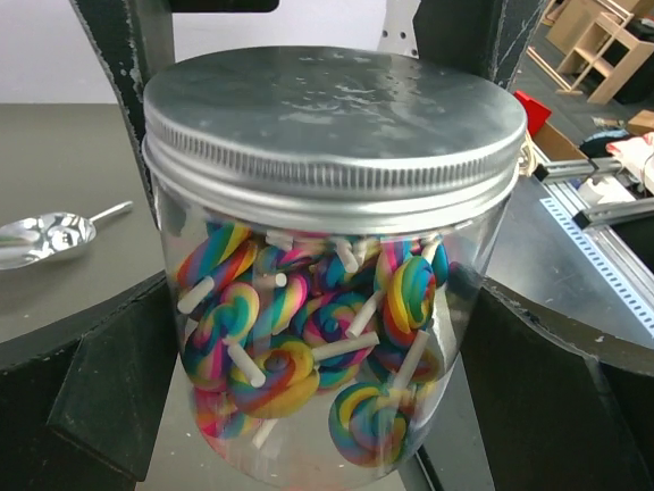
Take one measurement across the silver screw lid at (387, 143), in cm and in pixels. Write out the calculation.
Physical size ≈ 6.8 cm
Endpoints: (148, 129), (519, 151)
Size in the image = √((519 − 148)² + (151 − 129)²) = 372 px
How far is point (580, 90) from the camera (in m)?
3.544
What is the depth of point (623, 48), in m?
3.365
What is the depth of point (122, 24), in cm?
9.7
